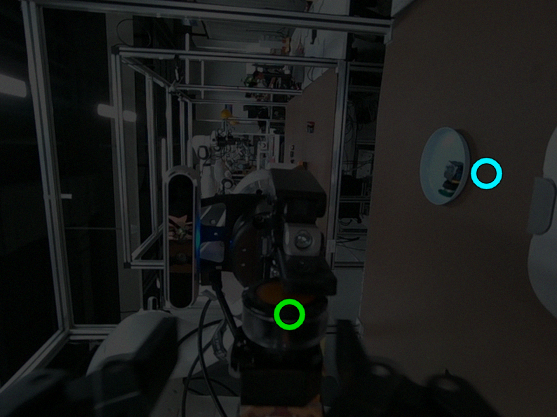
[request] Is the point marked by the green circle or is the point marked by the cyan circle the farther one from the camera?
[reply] The point marked by the cyan circle.
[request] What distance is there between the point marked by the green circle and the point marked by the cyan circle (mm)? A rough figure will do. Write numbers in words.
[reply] Seven hundred nine millimetres.
